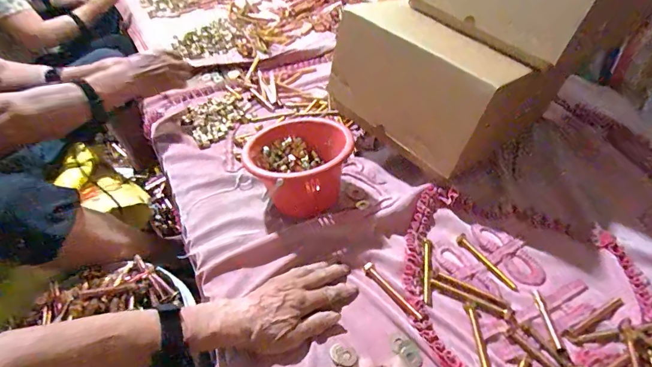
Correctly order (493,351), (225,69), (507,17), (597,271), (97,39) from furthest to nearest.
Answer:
(97,39), (225,69), (507,17), (597,271), (493,351)

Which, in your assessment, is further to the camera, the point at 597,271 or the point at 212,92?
the point at 212,92

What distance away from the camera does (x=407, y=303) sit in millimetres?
501

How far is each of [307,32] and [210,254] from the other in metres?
0.92

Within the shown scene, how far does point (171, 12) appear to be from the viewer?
1.39 m

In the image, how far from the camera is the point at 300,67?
1022mm

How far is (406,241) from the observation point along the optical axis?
571mm

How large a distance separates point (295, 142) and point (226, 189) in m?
0.15

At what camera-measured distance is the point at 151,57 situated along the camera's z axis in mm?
759

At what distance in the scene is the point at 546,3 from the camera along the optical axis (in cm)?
80.6

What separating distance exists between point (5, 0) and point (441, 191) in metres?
1.39

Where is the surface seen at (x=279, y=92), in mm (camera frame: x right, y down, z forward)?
(-115, -225, 922)

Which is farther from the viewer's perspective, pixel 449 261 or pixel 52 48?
pixel 52 48

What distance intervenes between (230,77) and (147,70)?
25.8cm

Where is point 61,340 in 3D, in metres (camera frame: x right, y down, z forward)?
(-0.238, 0.142, 0.336)

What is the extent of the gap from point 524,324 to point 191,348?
0.41 metres

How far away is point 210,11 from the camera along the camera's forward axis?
1.41 m

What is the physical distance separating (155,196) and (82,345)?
671 millimetres

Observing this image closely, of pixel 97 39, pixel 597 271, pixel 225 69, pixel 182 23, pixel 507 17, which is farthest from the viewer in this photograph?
pixel 182 23

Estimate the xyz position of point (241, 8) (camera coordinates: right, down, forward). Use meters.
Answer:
(-0.333, -0.688, 1.465)

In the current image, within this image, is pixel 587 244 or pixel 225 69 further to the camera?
pixel 225 69

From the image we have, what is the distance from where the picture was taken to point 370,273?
53.9 cm

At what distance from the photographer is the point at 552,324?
0.48 metres
